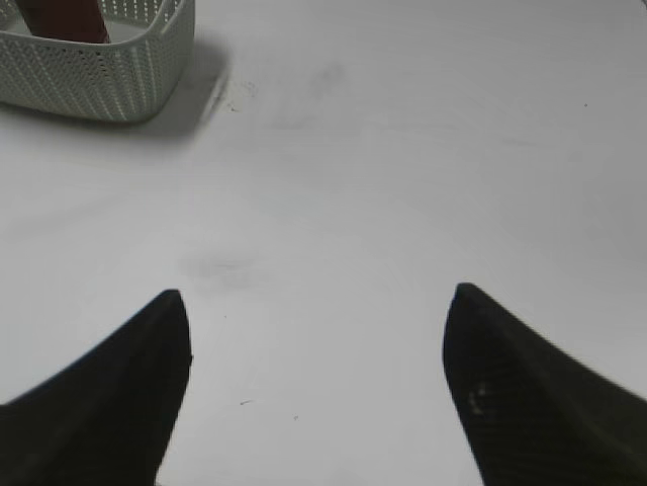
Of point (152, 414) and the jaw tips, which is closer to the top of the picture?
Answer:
the jaw tips
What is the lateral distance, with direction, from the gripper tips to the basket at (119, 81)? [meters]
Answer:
left by 0.139 m
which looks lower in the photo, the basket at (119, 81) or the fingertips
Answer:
the fingertips
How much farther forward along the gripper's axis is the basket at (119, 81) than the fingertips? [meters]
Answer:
0.273 m
